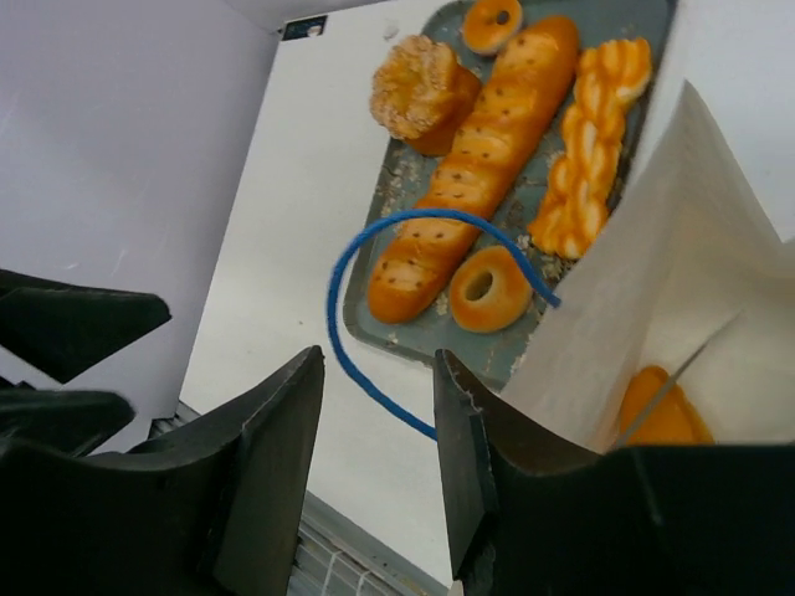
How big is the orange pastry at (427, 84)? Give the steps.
Actual span ≈ 11.1 cm
Edge pixels: (397, 138), (449, 45)
Span in the image = sqrt((449 - 397)^2 + (138 - 45)^2) = 107 px
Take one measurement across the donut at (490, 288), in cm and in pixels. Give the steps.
Actual span ≈ 8.1 cm
Edge pixels: (466, 261), (506, 325)
Span in the image = sqrt((506 - 466)^2 + (325 - 261)^2) = 75 px
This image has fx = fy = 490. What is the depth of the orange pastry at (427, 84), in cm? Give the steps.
Distance = focal length * actual span / span in the image = 490 * 11.1 / 107 = 50.8 cm
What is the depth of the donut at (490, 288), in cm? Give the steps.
Distance = focal length * actual span / span in the image = 490 * 8.1 / 75 = 52.9 cm
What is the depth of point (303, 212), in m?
0.744
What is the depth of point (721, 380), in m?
0.401
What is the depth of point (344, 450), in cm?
62.7
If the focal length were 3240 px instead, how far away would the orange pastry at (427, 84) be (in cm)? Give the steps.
Distance = focal length * actual span / span in the image = 3240 * 11.1 / 107 = 336.1 cm
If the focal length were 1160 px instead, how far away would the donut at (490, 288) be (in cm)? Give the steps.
Distance = focal length * actual span / span in the image = 1160 * 8.1 / 75 = 125.3 cm
